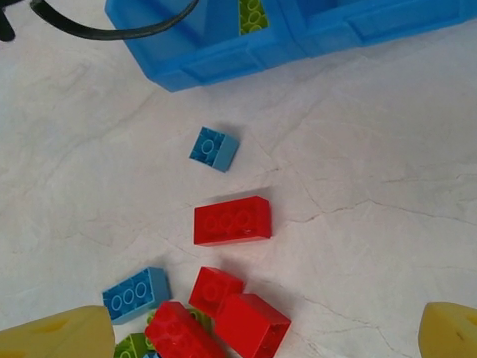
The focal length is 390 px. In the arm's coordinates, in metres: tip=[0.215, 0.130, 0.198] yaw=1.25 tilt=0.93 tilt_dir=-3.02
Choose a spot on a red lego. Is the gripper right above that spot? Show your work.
Red lego: at (250, 325)
Going straight down, the gripper lands at: (415, 321)
Gap right in the picture ≈ -0.103 m
Gap up in the picture ≈ -0.001 m
Picture right, in the arm's axes = (cos(yaw), sin(yaw)) = (cos(1.25), sin(1.25)) = (0.315, 0.949)
Picture up, in the arm's axes = (-sin(yaw), cos(yaw)) = (-0.949, 0.315)
Move = gap right × picture right + gap up × picture up = -0.103 × (0.315, 0.949) + (-0.001) × (-0.949, 0.315) = (-0.031, -0.098) m
New position = tip + move = (0.215, 0.130) + (-0.031, -0.098) = (0.184, 0.032) m
Distance to move = √((-0.031)² + (-0.098)²) = 0.103 m
Lined up (within 0.02 m)? 0.103 ≥ 0.02, so no
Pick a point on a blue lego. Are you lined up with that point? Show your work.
Blue lego: at (137, 295)
Going straight down, the gripper lands at: (415, 321)
Gap right in the picture ≈ -0.225 m
Gap up in the picture ≈ 0.024 m
Picture right, in the arm's axes = (cos(yaw), sin(yaw)) = (cos(1.25), sin(1.25)) = (0.315, 0.949)
Picture up, in the arm's axes = (-sin(yaw), cos(yaw)) = (-0.949, 0.315)
Move = gap right × picture right + gap up × picture up = -0.225 × (0.315, 0.949) + 0.024 × (-0.949, 0.315) = (-0.094, -0.206) m
New position = tip + move = (0.215, 0.130) + (-0.094, -0.206) = (0.121, -0.076) m
Distance to move = √((-0.094)² + (-0.206)²) = 0.226 m
Lined up (within 0.02 m)? 0.226 ≥ 0.02, so no
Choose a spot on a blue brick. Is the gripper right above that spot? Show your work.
Blue brick: at (215, 147)
Going straight down, the gripper lands at: (415, 321)
Gap right in the picture ≈ -0.143 m
Gap up in the picture ≈ 0.146 m
Picture right, in the arm's axes = (cos(yaw), sin(yaw)) = (cos(1.25), sin(1.25)) = (0.315, 0.949)
Picture up, in the arm's axes = (-sin(yaw), cos(yaw)) = (-0.949, 0.315)
Move = gap right × picture right + gap up × picture up = -0.143 × (0.315, 0.949) + 0.146 × (-0.949, 0.315) = (-0.184, -0.090) m
New position = tip + move = (0.215, 0.130) + (-0.184, -0.090) = (0.031, 0.040) m
Distance to move = √((-0.184)² + (-0.090)²) = 0.205 m
Lined up (within 0.02 m)? 0.205 ≥ 0.02, so no
